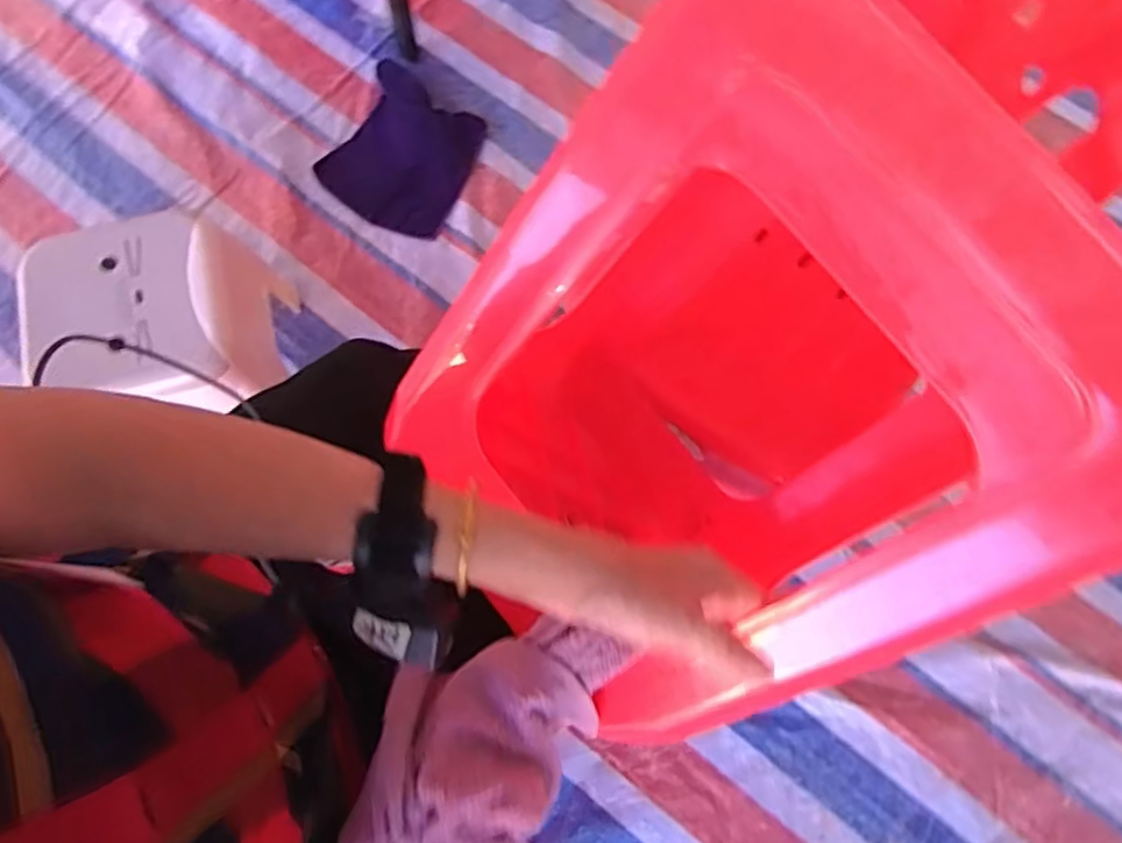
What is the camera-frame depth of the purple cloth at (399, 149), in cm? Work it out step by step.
Opposite edges: (425, 85), (346, 207)
Physical span across the view ≈ 24.6 cm
Span in pixels = √((425 - 346)² + (207 - 85)²) = 145 px
Focal length ≈ 720 px
Depth = focal length · physical span / span in pixels = 720 · 24.6 / 145 = 122.2 cm
